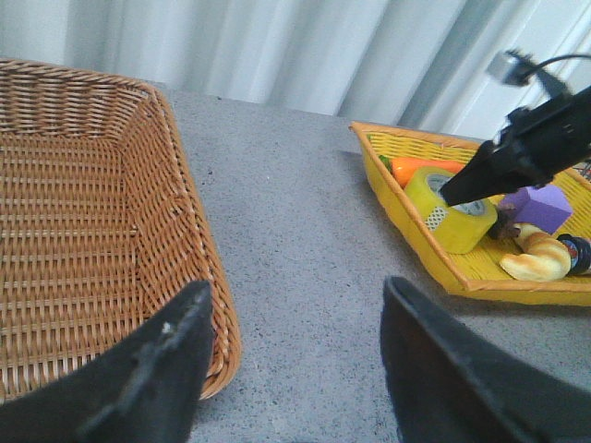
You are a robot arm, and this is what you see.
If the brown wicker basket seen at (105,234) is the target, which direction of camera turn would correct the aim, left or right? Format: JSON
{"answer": "left"}
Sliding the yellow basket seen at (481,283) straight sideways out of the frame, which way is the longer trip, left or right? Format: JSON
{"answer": "left"}
